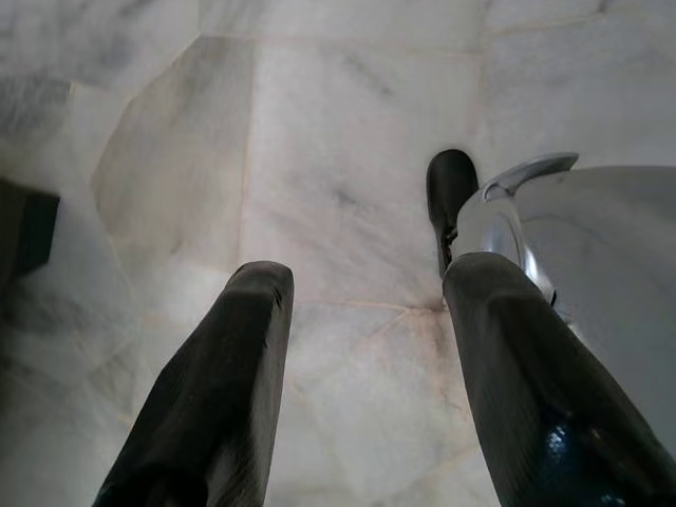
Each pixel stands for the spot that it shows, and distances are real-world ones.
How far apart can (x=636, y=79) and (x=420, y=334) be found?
454 mm

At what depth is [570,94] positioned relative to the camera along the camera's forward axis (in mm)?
576

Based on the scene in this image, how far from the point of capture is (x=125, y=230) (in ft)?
2.238

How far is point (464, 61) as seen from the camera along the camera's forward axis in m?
0.583

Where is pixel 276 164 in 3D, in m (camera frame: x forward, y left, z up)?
(0.635, 0.096, 0.134)

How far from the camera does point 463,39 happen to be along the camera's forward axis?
0.579 metres

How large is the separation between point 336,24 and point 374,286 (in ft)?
1.236

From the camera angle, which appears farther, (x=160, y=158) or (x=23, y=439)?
(x=23, y=439)

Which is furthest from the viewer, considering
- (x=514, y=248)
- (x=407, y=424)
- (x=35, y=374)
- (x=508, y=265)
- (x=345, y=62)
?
(x=35, y=374)

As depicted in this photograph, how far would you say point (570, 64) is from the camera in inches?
22.43

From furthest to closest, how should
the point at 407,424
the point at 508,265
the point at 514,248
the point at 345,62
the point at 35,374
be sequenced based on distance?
the point at 35,374, the point at 407,424, the point at 345,62, the point at 514,248, the point at 508,265

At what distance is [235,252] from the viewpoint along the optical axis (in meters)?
0.664

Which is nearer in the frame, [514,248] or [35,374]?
[514,248]

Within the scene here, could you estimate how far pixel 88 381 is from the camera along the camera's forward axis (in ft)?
2.528

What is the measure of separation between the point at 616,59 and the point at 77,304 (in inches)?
35.51

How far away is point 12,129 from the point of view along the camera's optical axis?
2.228ft

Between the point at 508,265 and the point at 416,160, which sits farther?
the point at 416,160

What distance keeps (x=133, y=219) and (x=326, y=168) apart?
0.319 m

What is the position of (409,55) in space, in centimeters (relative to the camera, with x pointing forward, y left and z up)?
(59.0, -9.4, 27.6)

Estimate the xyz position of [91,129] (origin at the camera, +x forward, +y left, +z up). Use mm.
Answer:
(660, 387, 194)

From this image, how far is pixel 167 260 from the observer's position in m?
0.681

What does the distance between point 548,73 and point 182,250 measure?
59.1cm

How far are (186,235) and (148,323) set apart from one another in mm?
169
